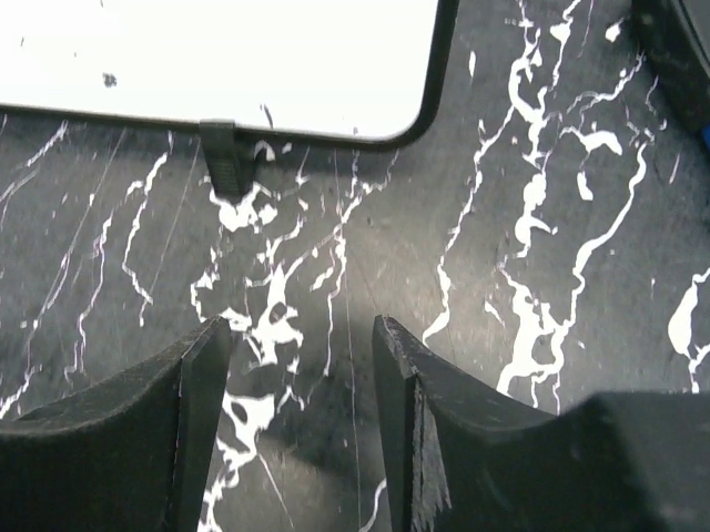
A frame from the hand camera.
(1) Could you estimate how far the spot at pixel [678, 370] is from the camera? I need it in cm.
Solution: About 19.0 centimeters from the camera.
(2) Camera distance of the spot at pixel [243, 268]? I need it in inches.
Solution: That's 7.8 inches.
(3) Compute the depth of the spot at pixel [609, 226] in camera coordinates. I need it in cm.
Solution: Roughly 19.8 centimeters.
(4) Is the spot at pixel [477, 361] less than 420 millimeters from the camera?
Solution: yes
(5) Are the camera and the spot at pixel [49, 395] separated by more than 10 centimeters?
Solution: yes
